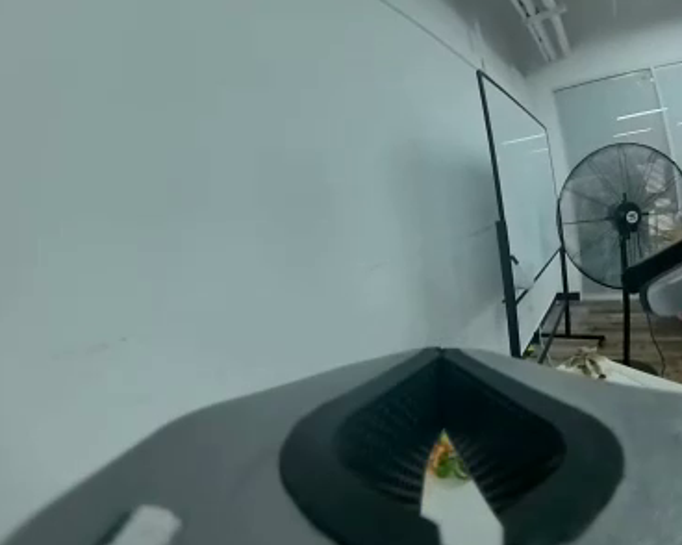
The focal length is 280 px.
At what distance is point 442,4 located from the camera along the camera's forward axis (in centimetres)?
110.8

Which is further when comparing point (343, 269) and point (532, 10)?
point (532, 10)

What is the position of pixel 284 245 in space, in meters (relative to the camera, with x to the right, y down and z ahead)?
(-0.139, -0.063, 0.712)

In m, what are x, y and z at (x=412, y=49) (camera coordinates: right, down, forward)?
(0.255, -0.983, 0.967)

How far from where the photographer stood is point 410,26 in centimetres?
95.0

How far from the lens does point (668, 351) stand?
1046mm

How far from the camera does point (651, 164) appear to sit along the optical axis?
71.1 cm

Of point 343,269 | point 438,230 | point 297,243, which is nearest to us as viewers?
point 297,243

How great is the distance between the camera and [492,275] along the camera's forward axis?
4.606ft

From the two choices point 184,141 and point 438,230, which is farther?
point 438,230

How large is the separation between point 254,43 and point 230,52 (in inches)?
3.08

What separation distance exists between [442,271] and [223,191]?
84.7 cm

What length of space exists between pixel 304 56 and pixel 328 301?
0.70 m

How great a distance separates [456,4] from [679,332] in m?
2.94

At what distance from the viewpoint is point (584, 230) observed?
1.07 meters

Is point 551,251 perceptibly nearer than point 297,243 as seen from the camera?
No

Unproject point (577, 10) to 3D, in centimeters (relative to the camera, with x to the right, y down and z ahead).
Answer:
(216.0, -258.9, 130.9)

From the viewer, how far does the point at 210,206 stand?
0.60 meters

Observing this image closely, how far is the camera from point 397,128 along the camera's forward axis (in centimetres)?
93.0

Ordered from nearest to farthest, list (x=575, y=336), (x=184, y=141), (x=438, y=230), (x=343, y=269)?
(x=184, y=141)
(x=343, y=269)
(x=438, y=230)
(x=575, y=336)

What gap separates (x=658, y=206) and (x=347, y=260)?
4.943ft

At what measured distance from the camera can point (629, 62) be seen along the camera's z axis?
1.16 meters

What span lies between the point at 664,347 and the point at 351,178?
7.424 feet
